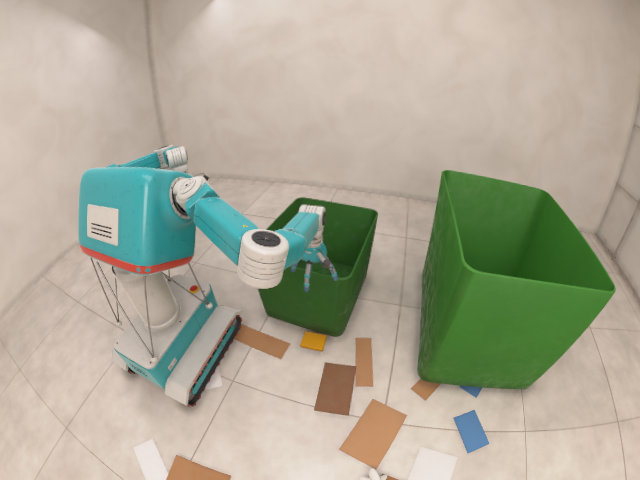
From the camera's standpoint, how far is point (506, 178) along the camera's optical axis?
1909mm

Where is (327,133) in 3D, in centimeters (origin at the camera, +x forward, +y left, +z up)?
(216.6, -6.0, 84.5)

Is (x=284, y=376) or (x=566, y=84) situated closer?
(x=284, y=376)

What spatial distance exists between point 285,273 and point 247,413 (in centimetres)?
55.9

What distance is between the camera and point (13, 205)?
3.840 ft

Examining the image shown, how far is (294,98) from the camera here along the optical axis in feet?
6.775

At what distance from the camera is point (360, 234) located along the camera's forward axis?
1.447 m

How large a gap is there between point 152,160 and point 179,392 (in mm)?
921

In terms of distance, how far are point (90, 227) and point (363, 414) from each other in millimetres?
1126

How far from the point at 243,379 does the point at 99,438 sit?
27.72 inches

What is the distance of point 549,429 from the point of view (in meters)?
0.707

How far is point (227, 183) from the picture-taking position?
2.577 meters

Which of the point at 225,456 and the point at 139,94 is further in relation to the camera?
the point at 139,94

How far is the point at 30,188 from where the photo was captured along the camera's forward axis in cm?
129.6

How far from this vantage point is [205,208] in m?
0.613

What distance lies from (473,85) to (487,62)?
212 millimetres

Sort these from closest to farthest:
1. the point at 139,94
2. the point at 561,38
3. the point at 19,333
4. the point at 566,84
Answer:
the point at 19,333 → the point at 561,38 → the point at 566,84 → the point at 139,94

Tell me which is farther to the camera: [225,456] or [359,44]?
[359,44]

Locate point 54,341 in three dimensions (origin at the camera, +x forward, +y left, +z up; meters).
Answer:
(1.040, 1.490, -0.570)

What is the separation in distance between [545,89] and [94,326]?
3.278 meters

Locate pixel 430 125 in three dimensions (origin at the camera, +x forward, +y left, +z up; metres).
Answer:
(1.893, -0.817, 0.846)

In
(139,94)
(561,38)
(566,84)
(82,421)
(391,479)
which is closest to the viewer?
(391,479)

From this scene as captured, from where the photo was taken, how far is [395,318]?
1.279 meters
